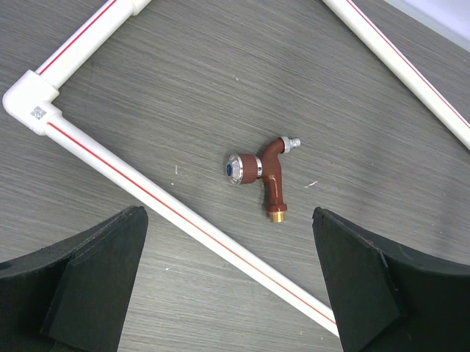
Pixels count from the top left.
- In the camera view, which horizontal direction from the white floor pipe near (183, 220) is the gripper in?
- Right.
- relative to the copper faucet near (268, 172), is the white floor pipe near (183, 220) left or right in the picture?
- Left.
